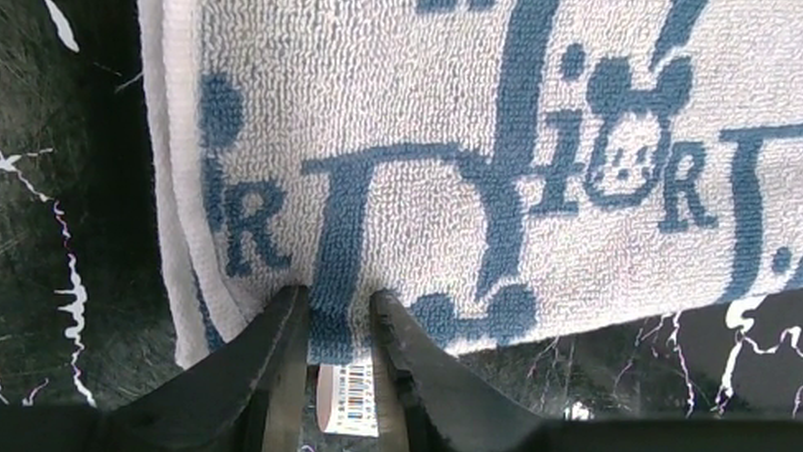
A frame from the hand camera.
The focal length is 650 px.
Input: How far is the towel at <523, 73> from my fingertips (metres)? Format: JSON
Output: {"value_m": 0.067}
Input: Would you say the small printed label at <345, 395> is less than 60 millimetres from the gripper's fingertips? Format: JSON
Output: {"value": true}
